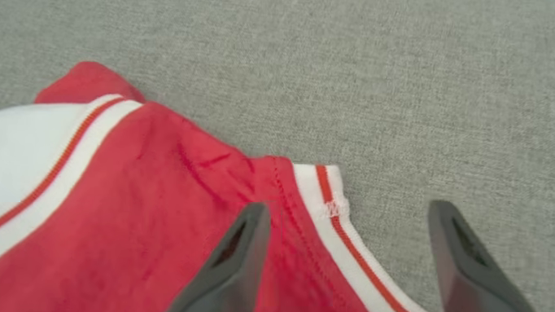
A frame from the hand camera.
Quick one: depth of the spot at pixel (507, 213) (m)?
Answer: In this image, the depth of the spot at pixel (507, 213) is roughly 0.135 meters.
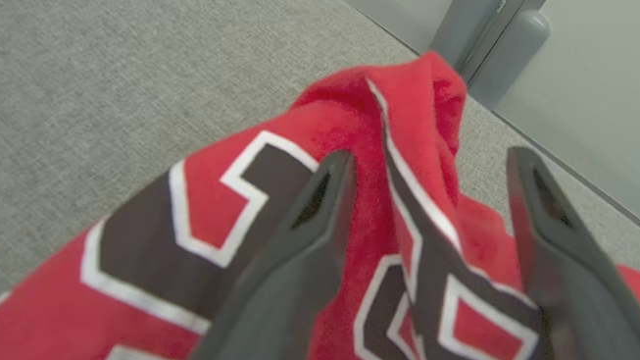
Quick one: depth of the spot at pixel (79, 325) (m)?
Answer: In this image, the depth of the spot at pixel (79, 325) is roughly 0.095 meters.
